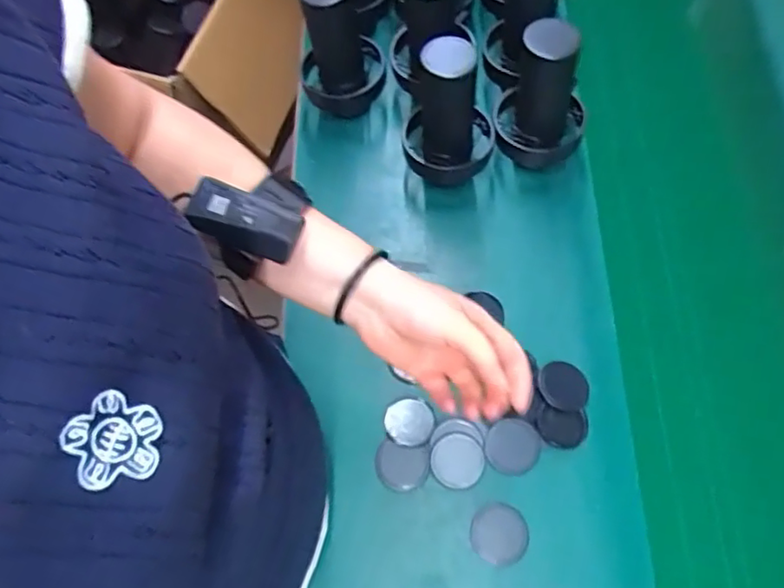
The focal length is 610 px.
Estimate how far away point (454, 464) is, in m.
0.57
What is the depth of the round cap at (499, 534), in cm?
55.3
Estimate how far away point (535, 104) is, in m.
0.60
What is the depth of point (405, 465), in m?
0.58
